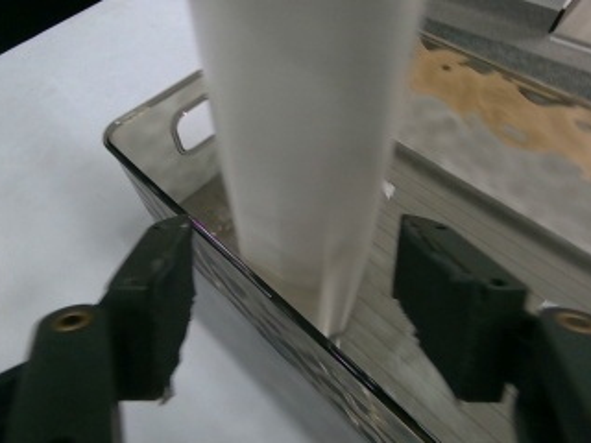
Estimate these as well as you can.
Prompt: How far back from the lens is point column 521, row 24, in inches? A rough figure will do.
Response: 55 inches

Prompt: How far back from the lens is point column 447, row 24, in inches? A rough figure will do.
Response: 56 inches

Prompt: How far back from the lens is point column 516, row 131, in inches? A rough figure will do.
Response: 8 inches

